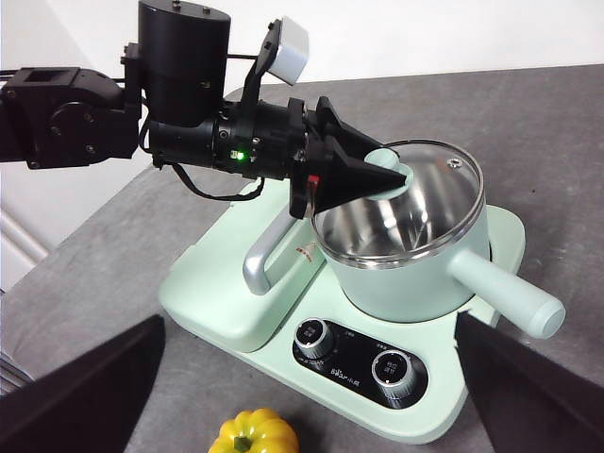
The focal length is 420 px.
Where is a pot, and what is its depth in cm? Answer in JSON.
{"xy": [411, 263], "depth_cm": 33.4}
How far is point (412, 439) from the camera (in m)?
0.327
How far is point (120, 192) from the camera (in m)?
0.920
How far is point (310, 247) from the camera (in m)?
0.462
